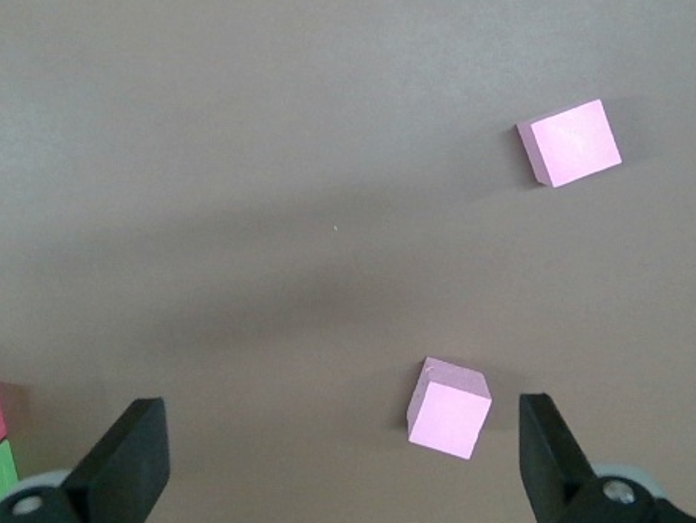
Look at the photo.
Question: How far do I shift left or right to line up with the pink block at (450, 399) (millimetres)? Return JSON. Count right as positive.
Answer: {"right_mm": 75}

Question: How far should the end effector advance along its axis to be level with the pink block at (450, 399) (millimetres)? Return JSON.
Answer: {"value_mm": 356}

